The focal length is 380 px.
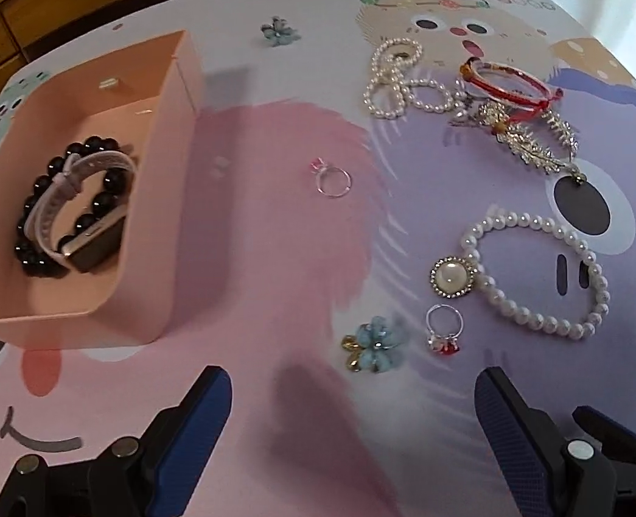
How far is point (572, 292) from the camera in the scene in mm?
151

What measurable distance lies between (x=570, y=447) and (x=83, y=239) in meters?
0.19

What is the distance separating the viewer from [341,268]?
0.17 m

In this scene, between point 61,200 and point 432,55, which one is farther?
point 432,55

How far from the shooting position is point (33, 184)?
192mm

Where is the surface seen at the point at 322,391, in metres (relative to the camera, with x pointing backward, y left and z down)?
(-0.142, -0.001, 0.052)

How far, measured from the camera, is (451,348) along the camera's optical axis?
14.5 centimetres

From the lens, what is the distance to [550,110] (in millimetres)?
191

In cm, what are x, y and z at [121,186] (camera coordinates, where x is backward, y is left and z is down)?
(-18.7, 11.0, -4.1)

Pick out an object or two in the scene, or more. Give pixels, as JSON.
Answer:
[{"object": "pink tray", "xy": [65, 203]}]

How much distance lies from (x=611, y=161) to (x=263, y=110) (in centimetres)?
23.0

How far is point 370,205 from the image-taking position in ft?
0.59

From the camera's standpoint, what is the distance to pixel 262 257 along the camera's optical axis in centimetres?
17.0

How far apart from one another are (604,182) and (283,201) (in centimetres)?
19.4

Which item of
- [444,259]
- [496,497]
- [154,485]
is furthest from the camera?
[444,259]

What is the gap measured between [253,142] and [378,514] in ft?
0.63

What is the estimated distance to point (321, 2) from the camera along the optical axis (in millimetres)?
283

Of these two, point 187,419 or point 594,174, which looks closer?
point 187,419
